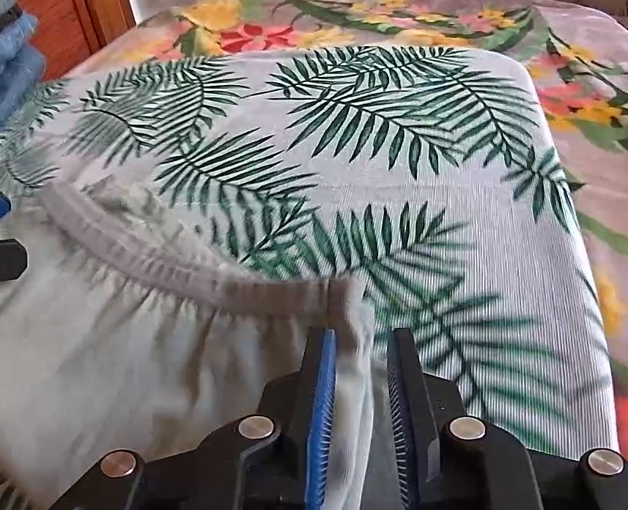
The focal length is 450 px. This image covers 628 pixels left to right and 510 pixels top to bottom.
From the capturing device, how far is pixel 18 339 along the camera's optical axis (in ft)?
0.539

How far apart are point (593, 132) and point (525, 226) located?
600 millimetres

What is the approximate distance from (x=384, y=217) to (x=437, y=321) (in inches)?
2.46

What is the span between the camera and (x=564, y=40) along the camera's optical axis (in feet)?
2.832

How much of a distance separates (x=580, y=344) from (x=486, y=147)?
0.131 m

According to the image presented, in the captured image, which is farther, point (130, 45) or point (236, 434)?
point (130, 45)

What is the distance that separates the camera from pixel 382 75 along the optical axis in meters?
0.309

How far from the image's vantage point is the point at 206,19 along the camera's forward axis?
1127 mm

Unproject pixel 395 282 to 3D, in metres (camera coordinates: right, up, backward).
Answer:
(0.034, -0.012, -0.187)

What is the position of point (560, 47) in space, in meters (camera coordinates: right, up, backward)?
(0.553, 0.472, -0.842)

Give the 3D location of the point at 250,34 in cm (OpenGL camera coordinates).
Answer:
(-17.9, 57.6, -108.6)

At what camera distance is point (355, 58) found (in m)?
0.336

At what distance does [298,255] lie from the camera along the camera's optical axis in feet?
0.677

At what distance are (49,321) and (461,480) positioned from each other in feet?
0.573

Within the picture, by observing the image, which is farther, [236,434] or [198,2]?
[198,2]

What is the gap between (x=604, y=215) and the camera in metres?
0.521

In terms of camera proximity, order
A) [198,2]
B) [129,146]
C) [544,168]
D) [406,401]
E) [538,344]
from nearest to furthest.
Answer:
1. [406,401]
2. [538,344]
3. [544,168]
4. [129,146]
5. [198,2]

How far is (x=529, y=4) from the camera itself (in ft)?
3.394

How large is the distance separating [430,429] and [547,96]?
0.827 metres

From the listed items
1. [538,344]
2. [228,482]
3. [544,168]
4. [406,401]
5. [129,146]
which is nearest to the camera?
[228,482]

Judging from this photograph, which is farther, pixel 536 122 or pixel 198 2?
pixel 198 2

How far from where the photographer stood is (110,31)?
1.279 metres

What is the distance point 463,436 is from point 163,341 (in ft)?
0.410
